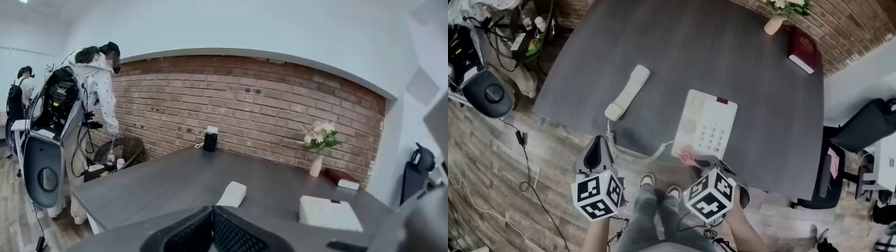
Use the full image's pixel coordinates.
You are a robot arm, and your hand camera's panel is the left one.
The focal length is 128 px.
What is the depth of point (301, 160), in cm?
76.6
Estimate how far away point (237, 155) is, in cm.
85.9
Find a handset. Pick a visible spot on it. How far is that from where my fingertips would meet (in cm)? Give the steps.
Where the fingertips would meet: at (219, 199), depth ≈ 11.0 cm
Handset: at (231, 194), depth ≈ 31.1 cm
Forward = object depth - fingertip depth = 31.1 - 11.0 = 20.1 cm
Right of the fingertips ≈ 4.5 cm
Down from the fingertips ≈ 8.4 cm
Distance = √(forward² + right² + down²) = √(20.1² + 4.5² + 8.4²) = 22.2 cm
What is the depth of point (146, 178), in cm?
37.4
